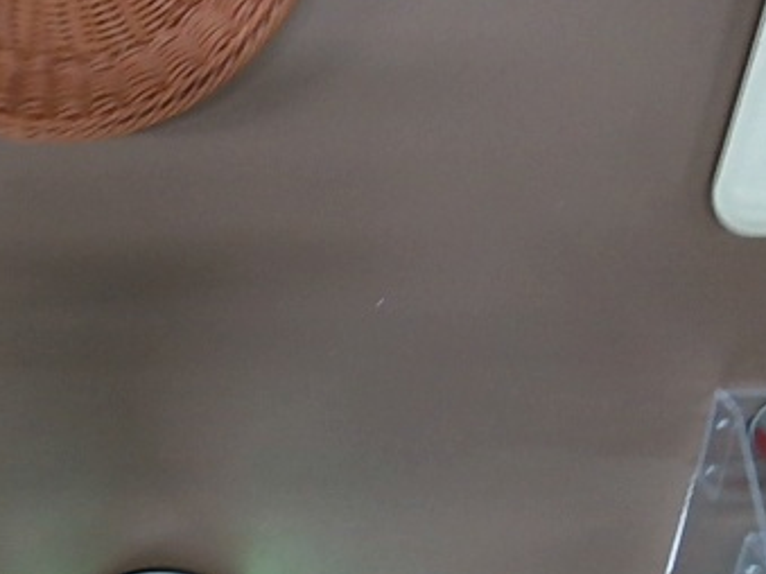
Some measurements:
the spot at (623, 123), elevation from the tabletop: 0.0 centimeters
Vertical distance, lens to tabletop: 53.6 centimeters
